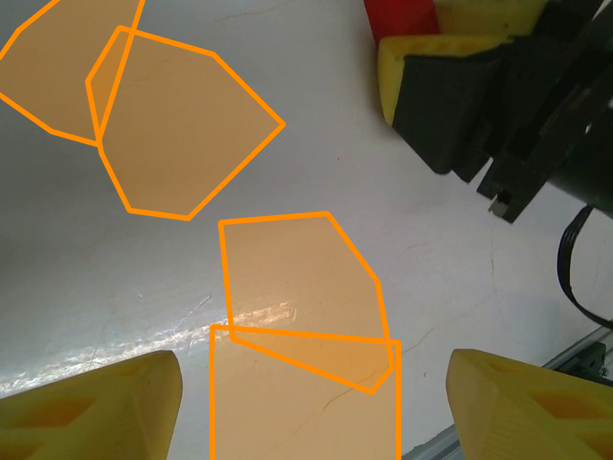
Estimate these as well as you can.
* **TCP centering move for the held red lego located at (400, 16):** 43 mm to the right, then 86 mm up
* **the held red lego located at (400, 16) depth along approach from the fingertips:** 138 mm
